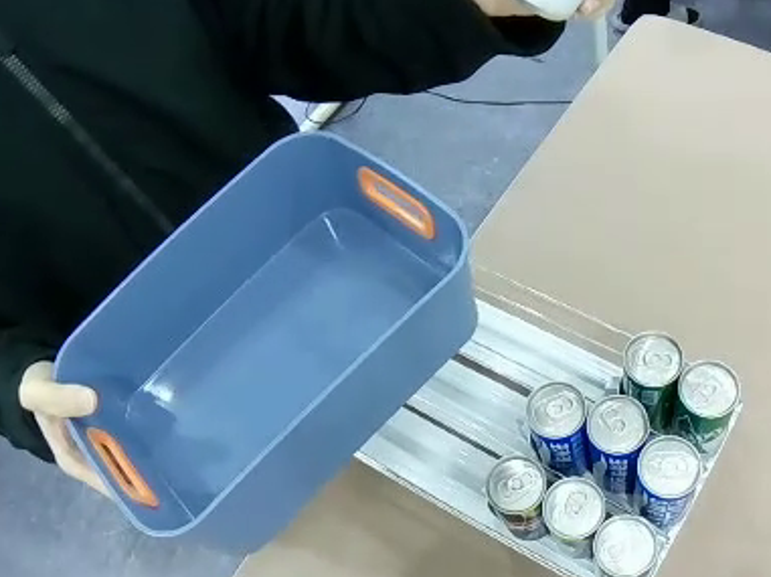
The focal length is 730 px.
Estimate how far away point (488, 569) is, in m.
0.70
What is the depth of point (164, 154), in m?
0.63
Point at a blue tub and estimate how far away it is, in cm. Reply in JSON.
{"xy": [306, 302], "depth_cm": 60.0}
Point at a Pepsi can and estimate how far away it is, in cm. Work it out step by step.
Position in the image: (559, 414)
Edge pixels: (531, 430), (583, 428)
Size in pixels = √((583 - 531)² + (430 - 428)²) = 52 px
True size ≈ 4.3 cm
Depth = focal length × true size / size in pixels = 730 × 4.3 / 52 = 60.4 cm
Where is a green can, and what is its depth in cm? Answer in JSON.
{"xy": [711, 385], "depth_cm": 58.3}
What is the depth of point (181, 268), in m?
0.55
